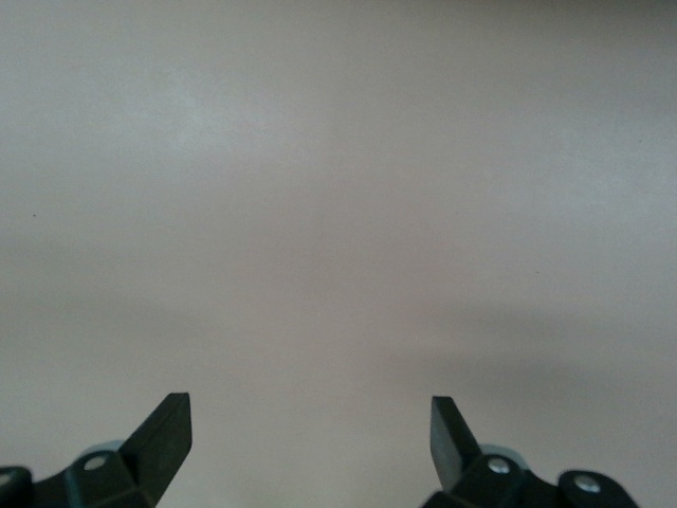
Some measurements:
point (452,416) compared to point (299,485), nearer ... point (452,416)
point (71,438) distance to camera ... 592 millimetres
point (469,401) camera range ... 551 millimetres
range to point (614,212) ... 506 millimetres
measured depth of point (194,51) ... 504 millimetres
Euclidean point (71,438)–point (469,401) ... 573 millimetres
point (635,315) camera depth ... 523 millimetres
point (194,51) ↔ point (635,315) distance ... 652 millimetres
